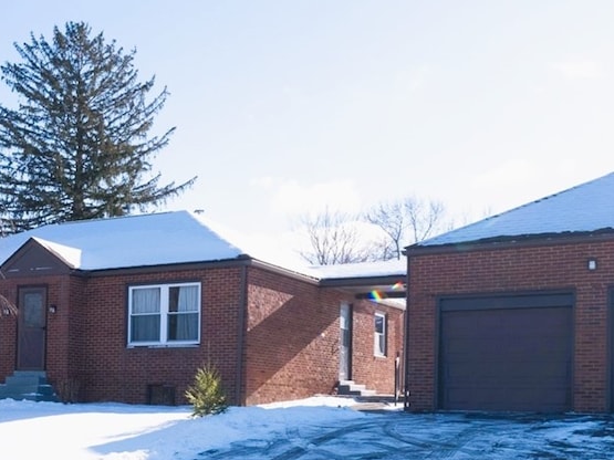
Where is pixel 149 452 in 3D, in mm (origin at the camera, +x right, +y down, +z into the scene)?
(-2145, 3044, 12909)

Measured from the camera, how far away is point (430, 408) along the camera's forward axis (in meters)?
18.8

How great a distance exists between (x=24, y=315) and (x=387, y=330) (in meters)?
11.1

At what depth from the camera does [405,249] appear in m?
19.4

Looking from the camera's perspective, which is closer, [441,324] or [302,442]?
[302,442]

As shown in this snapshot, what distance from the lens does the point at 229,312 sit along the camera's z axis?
2113cm

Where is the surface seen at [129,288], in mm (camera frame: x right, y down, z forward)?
(-4203, 1379, 22501)

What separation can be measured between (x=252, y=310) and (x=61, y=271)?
194 inches

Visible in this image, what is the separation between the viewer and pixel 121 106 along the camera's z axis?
155 feet

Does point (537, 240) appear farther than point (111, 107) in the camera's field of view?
No

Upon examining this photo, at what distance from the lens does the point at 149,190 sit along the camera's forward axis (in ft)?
155

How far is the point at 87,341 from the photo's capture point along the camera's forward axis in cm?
2292

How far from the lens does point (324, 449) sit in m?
13.3

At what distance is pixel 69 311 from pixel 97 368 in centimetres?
154

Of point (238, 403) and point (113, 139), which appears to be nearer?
point (238, 403)

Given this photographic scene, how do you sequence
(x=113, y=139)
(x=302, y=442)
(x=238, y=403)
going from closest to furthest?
(x=302, y=442) < (x=238, y=403) < (x=113, y=139)

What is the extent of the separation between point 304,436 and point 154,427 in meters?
2.56

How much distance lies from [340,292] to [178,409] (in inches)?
278

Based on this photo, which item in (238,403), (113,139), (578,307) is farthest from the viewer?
(113,139)

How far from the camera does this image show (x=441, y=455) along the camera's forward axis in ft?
40.7

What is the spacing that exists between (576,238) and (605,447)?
5788 millimetres

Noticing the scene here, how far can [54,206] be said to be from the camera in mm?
45384

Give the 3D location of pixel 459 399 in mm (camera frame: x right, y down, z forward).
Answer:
(2980, 3320, 18651)
